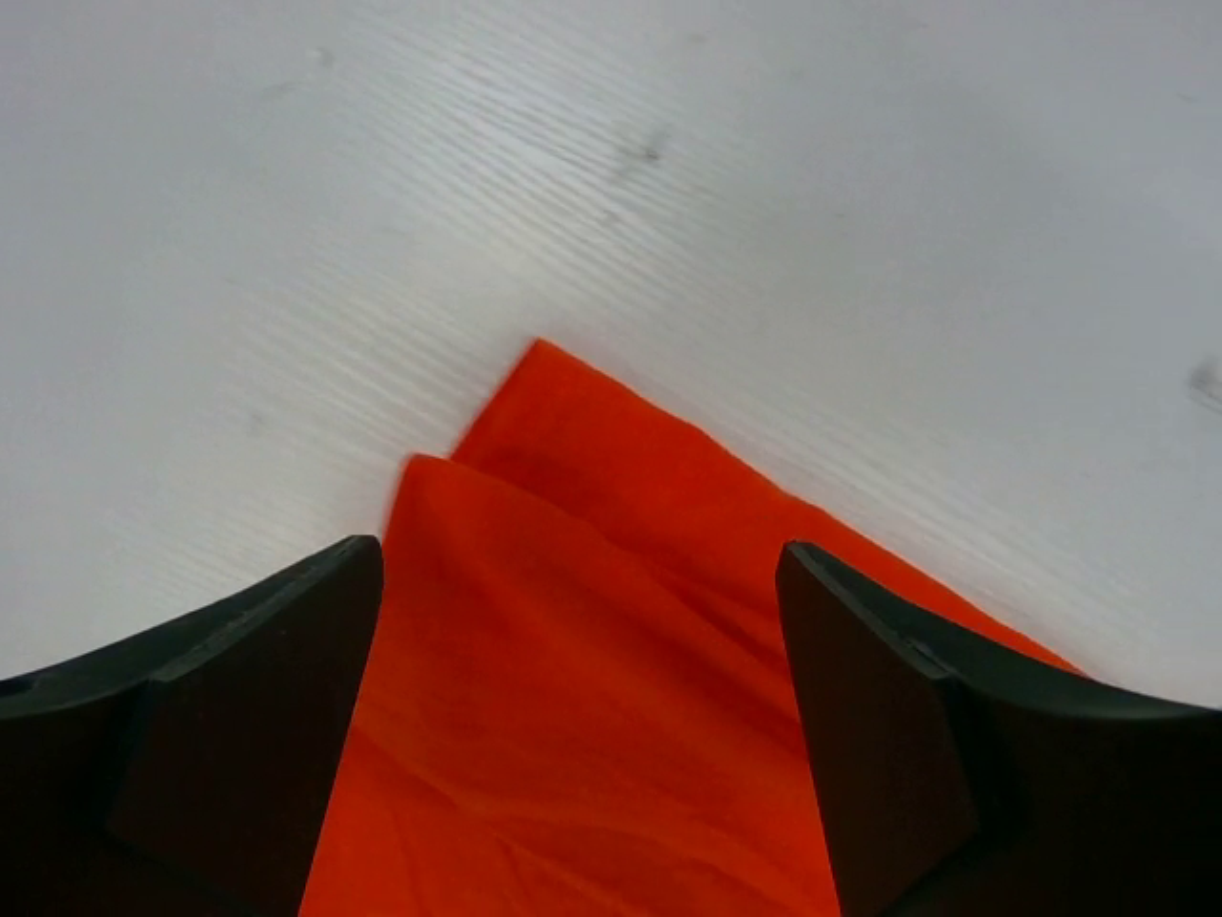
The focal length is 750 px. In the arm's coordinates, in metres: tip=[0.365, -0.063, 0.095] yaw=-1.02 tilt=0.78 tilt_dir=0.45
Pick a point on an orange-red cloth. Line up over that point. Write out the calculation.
Orange-red cloth: pixel (575, 744)
Where the gripper would land: (559, 499)
Offset right in the image ≈ 0.005 m
Offset up in the image ≈ -0.078 m
Image right, in the arm's axes = (cos(yaw), sin(yaw)) = (cos(-1.02), sin(-1.02)) = (0.523, -0.852)
Image up, in the arm's axes = (-sin(yaw), cos(yaw)) = (0.852, 0.523)
Move = offset right × image right + offset up × image up = 0.005 × (0.523, -0.852) + (-0.078) × (0.852, 0.523) = (-0.064, -0.045) m
Goal = tip + move = (0.365, -0.063) + (-0.064, -0.045) = (0.301, -0.108) m
Distance to move = √((-0.064)² + (-0.045)²) = 0.078 m
Lined up before moving (within 0.02 m)? 0.078 ≥ 0.02, so no
